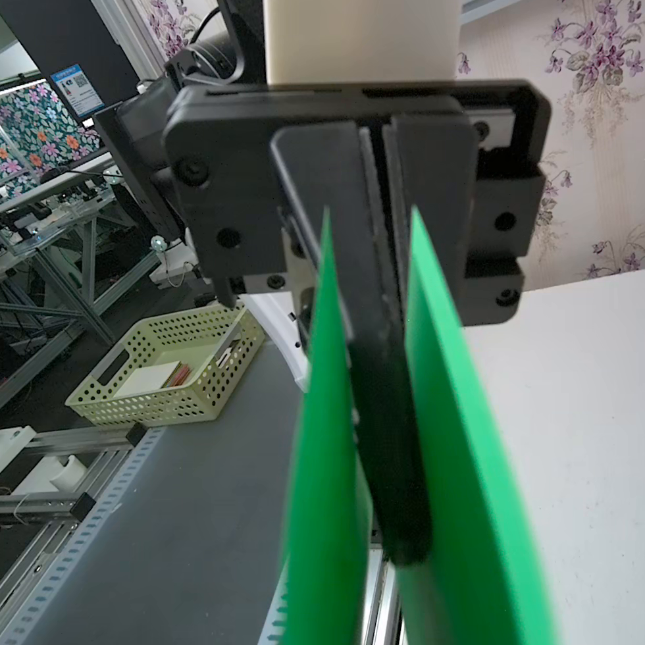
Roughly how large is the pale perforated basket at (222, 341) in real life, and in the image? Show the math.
Physical size ≈ 31.6 cm
Opposite edges: (86, 377), (253, 357)
Size in the image = sqrt((253 - 86)^2 + (377 - 357)^2) = 168 px
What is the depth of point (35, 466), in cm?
79.5
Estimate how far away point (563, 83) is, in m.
0.582
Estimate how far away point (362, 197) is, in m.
0.088
